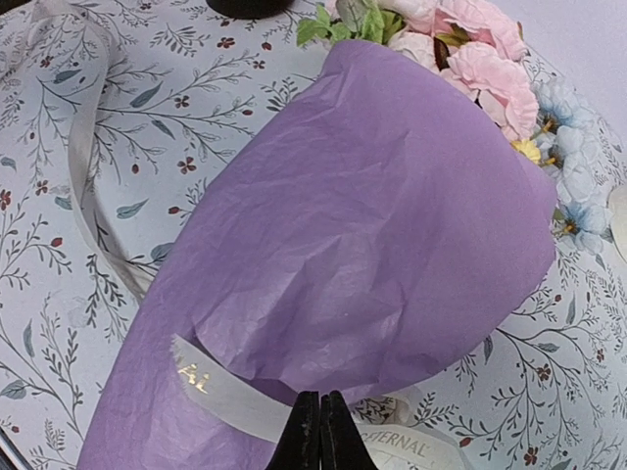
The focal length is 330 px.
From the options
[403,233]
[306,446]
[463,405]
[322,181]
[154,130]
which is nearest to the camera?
[306,446]

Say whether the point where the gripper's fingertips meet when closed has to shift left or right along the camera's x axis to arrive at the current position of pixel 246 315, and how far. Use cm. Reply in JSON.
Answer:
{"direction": "left", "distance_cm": 3.0}

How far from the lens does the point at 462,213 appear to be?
136 millimetres

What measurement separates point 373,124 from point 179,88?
0.602 ft

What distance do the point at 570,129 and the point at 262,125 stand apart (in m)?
0.239

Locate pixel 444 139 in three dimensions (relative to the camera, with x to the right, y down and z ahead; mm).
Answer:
(58, -42, 139)

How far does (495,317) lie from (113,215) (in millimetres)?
253

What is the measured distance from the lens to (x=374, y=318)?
136 mm

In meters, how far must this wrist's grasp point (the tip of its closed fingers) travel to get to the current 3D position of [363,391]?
0.054

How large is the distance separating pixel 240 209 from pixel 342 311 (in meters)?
0.073

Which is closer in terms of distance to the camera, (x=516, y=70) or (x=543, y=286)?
(x=516, y=70)

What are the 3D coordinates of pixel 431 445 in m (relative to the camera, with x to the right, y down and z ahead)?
(0.082, 0.151, 0.194)

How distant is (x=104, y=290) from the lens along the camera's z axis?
0.197 meters

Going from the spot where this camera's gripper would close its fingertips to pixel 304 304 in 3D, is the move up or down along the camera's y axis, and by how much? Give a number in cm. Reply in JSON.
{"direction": "up", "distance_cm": 2.3}

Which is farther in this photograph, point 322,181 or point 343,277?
point 322,181

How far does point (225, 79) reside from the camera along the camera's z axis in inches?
10.20

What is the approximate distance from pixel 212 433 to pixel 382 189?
0.452ft

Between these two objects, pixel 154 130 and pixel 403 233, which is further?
pixel 154 130

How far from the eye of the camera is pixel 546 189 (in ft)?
0.503

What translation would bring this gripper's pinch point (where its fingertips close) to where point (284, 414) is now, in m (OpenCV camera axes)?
(-0.016, 0.033, 0.047)

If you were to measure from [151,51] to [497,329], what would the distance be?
0.391 metres

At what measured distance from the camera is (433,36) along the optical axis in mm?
199

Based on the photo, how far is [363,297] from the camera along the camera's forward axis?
13.5cm

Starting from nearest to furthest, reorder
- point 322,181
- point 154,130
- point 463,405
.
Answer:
point 322,181
point 463,405
point 154,130

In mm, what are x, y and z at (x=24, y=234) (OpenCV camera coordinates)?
(-233, 1, 196)

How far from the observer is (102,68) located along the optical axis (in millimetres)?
249

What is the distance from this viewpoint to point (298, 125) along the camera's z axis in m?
0.195
